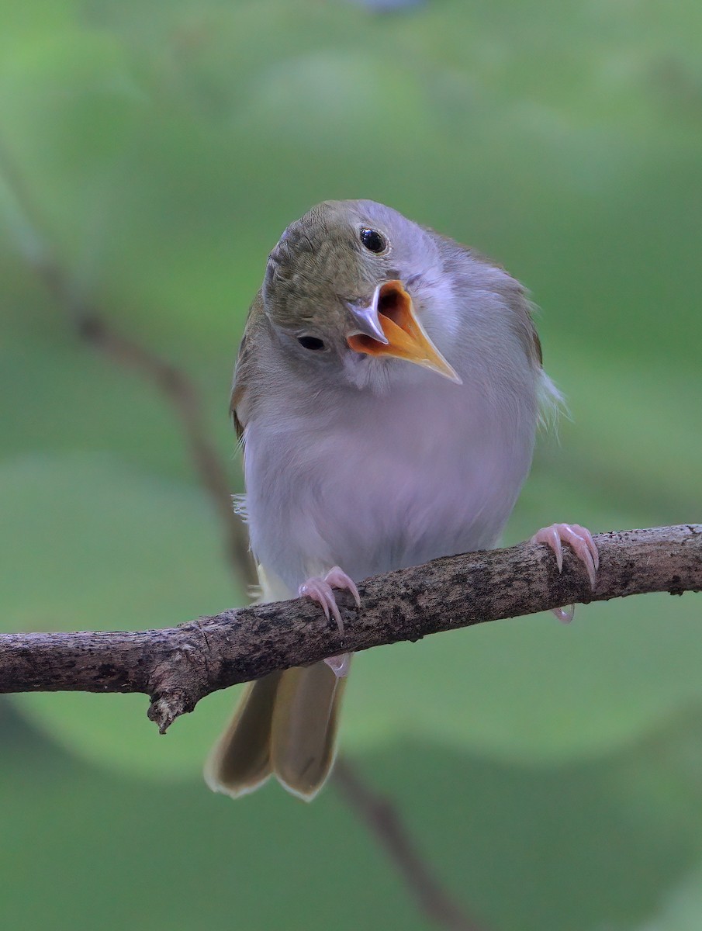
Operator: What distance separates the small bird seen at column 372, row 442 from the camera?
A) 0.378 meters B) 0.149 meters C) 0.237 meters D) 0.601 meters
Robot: C
